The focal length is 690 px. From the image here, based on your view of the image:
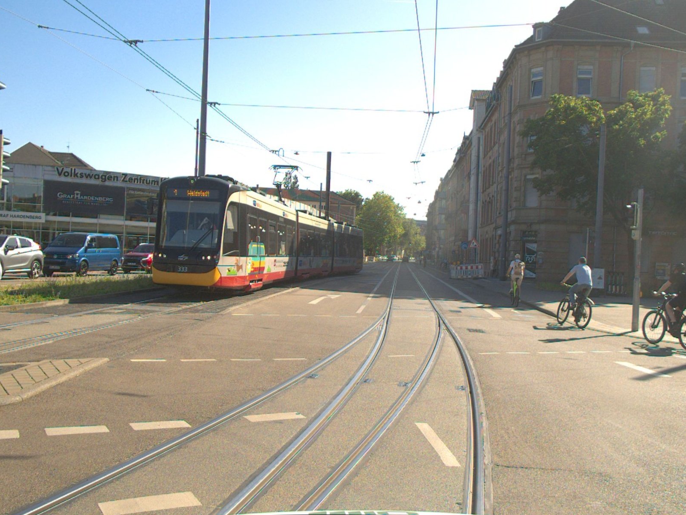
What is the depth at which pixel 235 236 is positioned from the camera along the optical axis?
20.8 metres

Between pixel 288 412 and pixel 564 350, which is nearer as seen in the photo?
pixel 288 412

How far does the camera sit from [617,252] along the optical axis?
46245mm

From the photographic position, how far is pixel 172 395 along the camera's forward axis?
25.0 ft

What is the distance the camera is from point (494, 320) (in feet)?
64.7

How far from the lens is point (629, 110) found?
39689mm

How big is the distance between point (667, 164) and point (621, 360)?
28428 millimetres

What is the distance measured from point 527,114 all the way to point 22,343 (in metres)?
42.3

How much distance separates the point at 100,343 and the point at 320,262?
89.7 feet

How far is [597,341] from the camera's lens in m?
15.5

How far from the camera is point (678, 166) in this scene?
125ft

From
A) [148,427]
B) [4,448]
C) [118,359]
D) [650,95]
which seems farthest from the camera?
[650,95]

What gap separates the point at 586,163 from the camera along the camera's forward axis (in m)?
37.0

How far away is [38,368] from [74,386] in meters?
1.23

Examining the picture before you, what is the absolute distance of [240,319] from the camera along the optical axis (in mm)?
15965

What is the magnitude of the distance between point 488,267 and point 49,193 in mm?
38150

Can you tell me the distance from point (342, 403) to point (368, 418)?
0.76 m

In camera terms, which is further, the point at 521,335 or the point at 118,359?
the point at 521,335

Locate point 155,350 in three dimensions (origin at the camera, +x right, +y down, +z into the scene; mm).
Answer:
(-2909, 1375, 10704)

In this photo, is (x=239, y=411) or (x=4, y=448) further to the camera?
(x=239, y=411)

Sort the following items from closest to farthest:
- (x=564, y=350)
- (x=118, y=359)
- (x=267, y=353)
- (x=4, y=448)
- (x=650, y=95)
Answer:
(x=4, y=448)
(x=118, y=359)
(x=267, y=353)
(x=564, y=350)
(x=650, y=95)

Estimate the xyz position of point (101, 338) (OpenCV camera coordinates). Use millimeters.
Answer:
(-4149, 1330, 11828)

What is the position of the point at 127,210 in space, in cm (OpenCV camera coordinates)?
(-1840, -384, 5876)
